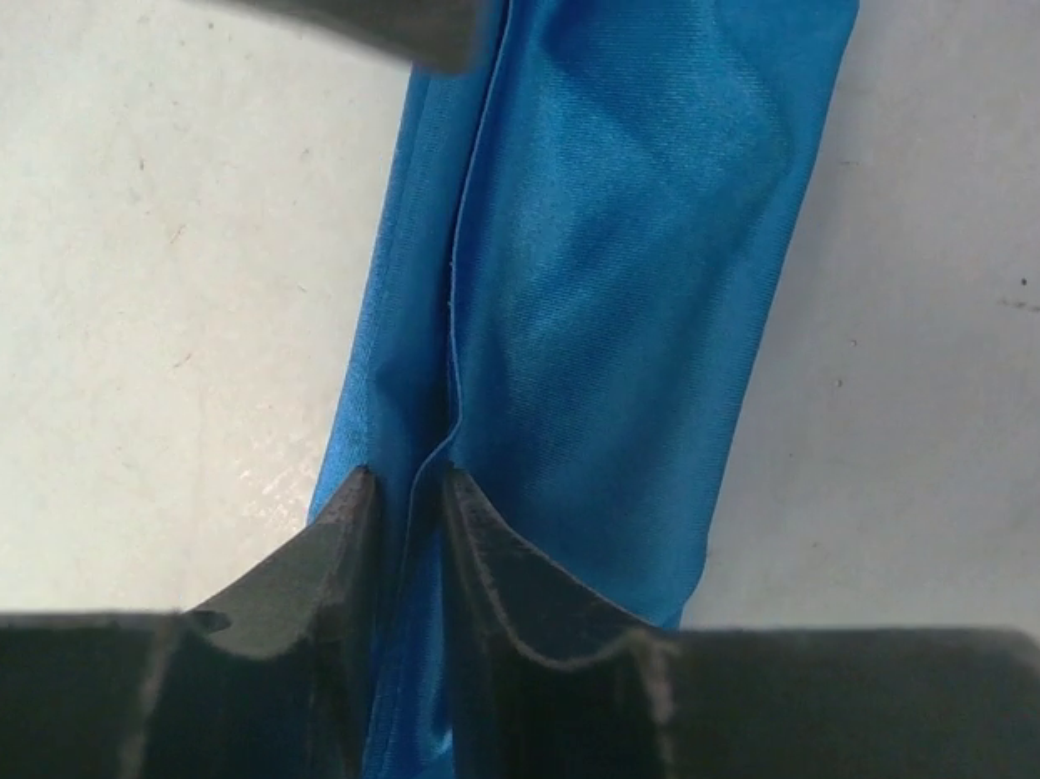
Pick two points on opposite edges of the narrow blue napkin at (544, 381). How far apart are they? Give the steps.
Real size ~ 7.6 cm
Opposite edges: (358, 329), (731, 433)
Apparent size = sqrt((731 - 358)**2 + (433 - 329)**2) = 387 px
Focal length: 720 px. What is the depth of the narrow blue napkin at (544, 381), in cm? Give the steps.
Distance from the camera = focal length * real size / apparent size = 720 * 7.6 / 387 = 14.1 cm
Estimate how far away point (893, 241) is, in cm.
13.7
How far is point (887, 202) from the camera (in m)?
0.137
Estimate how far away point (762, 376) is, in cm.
14.5
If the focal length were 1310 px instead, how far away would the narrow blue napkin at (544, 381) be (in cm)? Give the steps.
Distance from the camera = focal length * real size / apparent size = 1310 * 7.6 / 387 = 25.7 cm
